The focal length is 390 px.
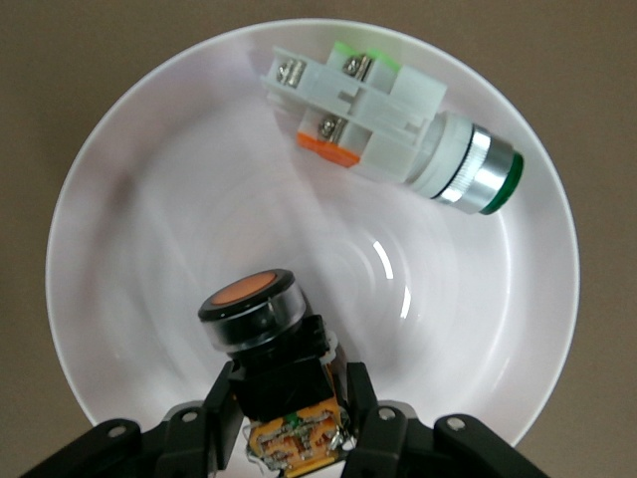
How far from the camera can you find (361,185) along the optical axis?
14.3 cm

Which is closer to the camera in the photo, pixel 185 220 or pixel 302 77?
pixel 302 77

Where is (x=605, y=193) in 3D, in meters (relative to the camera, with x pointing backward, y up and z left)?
(-0.148, 0.018, -0.110)

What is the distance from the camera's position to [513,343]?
146mm

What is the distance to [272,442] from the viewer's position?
0.129 m

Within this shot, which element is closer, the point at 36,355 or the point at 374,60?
the point at 374,60

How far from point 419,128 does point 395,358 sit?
0.090 m

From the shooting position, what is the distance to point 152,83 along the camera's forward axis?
0.394 feet

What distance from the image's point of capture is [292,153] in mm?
140

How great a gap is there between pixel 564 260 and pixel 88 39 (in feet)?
0.604

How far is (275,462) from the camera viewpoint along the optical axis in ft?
0.426

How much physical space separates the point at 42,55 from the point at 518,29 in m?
0.170

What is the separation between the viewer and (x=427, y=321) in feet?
0.494

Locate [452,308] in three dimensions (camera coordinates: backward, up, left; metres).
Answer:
(-0.150, -0.026, -0.051)

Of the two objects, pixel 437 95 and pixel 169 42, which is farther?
pixel 169 42

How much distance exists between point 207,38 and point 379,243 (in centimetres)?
9.7

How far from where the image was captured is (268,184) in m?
0.142
